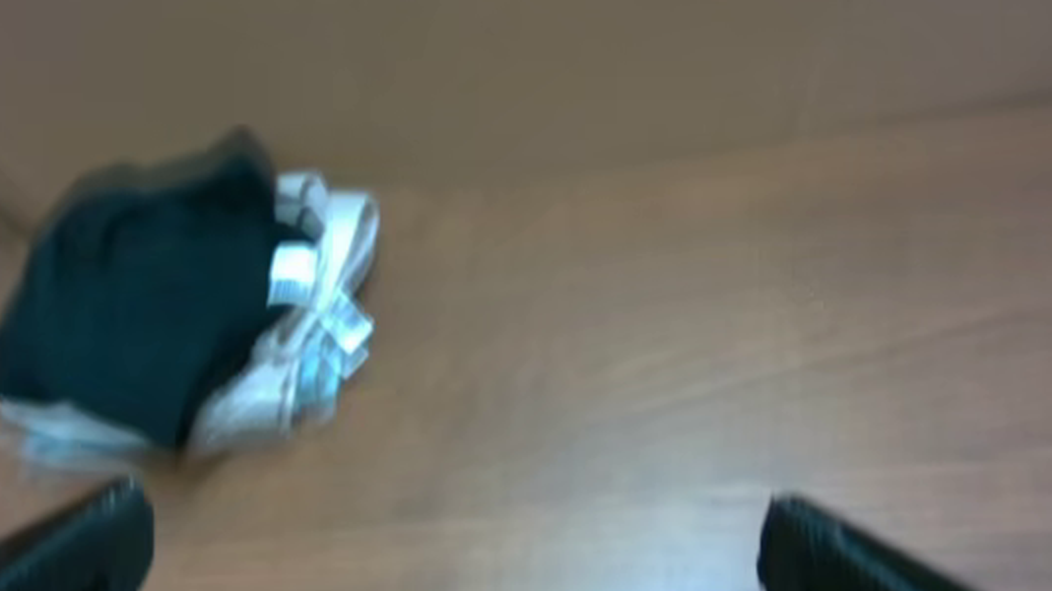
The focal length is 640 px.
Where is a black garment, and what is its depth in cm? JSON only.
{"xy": [136, 318], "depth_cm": 45.3}
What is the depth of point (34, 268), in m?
0.472
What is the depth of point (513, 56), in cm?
58.2
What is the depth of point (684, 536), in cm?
44.8
